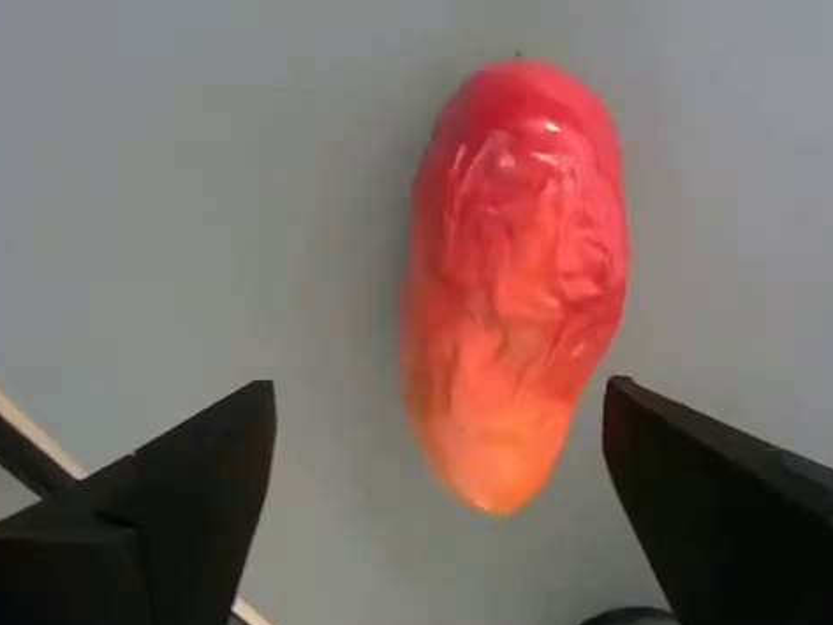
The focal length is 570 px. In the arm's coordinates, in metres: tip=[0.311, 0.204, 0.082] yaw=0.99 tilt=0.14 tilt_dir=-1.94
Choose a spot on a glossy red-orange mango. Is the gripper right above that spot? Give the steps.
Glossy red-orange mango: pixel (515, 352)
Spot straight below the gripper: (461, 327)
Offset right in the picture ≈ 0.014 m
Offset up in the picture ≈ -0.005 m
Picture right, in the arm's axes = (cos(yaw), sin(yaw)) = (cos(0.99), sin(0.99)) = (0.549, 0.836)
Picture up, in the arm's axes = (-sin(yaw), cos(yaw)) = (-0.836, 0.549)
Move = offset right × picture right + offset up × picture up = 0.014 × (0.549, 0.836) + (-0.005) × (-0.836, 0.549) = (0.012, 0.009) m
Goal = tip + move = (0.311, 0.204) + (0.012, 0.009) = (0.323, 0.213) m
Distance to move = √(0.012² + 0.009²) = 0.015 m
Lined up (within 0.02 m)? 0.015 < 0.02, so yes
